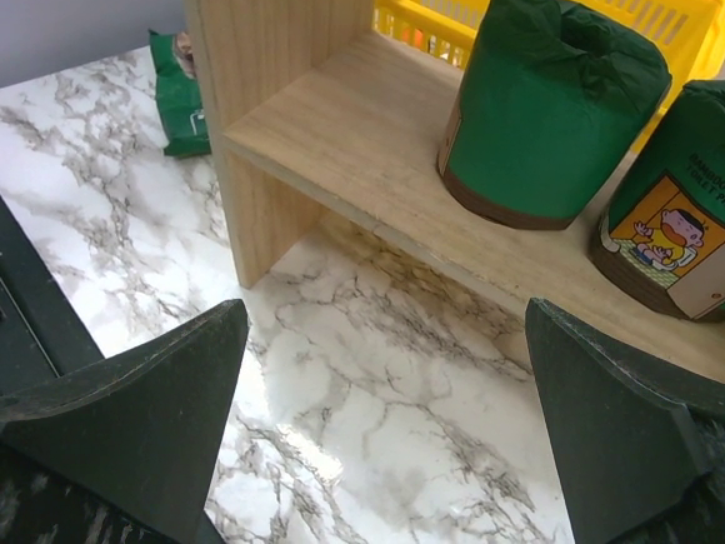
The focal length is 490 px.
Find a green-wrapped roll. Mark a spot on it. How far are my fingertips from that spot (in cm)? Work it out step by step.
Where the fingertips would meet: pixel (383, 311), depth ~ 14.9 cm
Green-wrapped roll: pixel (563, 86), depth ~ 24.7 cm
Forward = object depth - fingertip depth = 24.7 - 14.9 = 9.8 cm
Right of the fingertips ~ 8.7 cm
Down from the fingertips ~ -10.0 cm
Straight-line distance = sqrt(forward**2 + right**2 + down**2) = sqrt(9.8**2 + 8.7**2 + (-10.0)**2) = 16.5 cm
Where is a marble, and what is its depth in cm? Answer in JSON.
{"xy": [384, 424], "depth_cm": 45.6}
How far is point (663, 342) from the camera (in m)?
0.298
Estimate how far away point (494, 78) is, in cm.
26.8
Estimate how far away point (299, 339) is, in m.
0.495
